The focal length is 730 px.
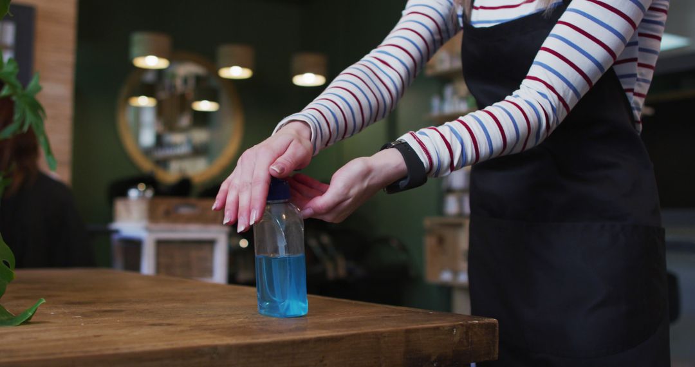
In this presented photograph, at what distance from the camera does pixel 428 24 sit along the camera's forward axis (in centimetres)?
114

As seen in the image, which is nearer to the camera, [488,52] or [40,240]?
[488,52]

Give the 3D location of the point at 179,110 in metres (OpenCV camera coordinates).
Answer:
(-1.59, -0.69, 6.93)

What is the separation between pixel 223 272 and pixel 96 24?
360cm

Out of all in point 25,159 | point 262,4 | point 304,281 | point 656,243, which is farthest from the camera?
point 262,4

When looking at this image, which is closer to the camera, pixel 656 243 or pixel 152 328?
pixel 152 328

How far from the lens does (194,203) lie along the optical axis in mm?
3883

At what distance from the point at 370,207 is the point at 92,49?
282 centimetres

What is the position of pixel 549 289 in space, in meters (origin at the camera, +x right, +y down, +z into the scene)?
(0.27, 0.14, 0.97)

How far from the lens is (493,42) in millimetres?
1079

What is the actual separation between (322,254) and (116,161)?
2211 mm

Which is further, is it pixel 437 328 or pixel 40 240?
pixel 40 240

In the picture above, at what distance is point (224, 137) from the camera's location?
23.4ft

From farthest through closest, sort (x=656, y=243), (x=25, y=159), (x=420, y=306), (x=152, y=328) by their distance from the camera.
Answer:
(x=420, y=306) → (x=25, y=159) → (x=656, y=243) → (x=152, y=328)

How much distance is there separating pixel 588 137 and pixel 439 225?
3.98m

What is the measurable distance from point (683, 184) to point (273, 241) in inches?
123

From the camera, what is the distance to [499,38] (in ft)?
3.52

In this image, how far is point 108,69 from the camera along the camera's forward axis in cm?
647

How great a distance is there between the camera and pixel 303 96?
754 cm

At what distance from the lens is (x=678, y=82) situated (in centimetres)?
350

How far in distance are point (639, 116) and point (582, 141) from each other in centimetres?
13

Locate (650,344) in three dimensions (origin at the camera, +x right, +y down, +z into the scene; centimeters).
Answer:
(39, 21, 93)

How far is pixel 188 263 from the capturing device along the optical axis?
12.2 ft
